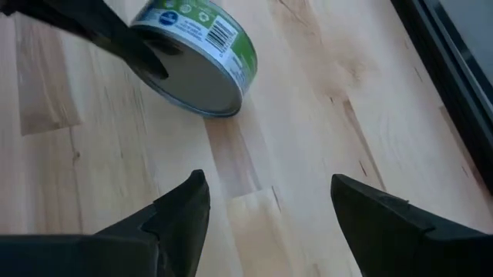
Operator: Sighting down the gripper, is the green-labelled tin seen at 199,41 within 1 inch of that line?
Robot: No
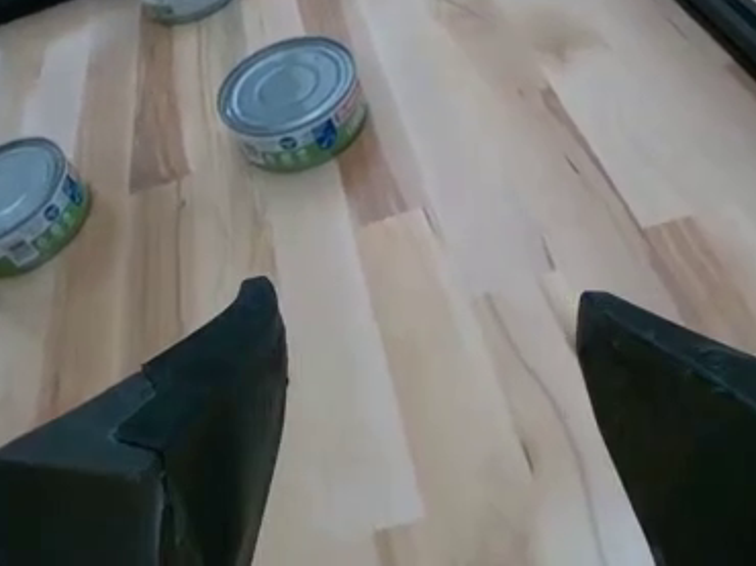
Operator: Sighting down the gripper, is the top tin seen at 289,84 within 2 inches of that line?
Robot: No
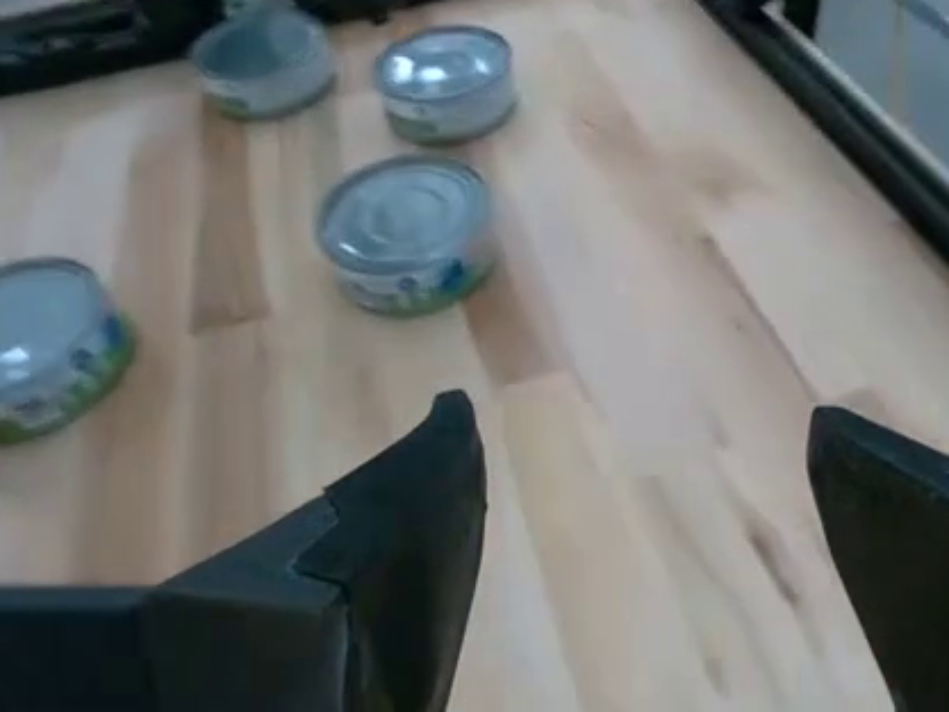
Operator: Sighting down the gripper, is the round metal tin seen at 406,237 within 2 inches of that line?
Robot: No
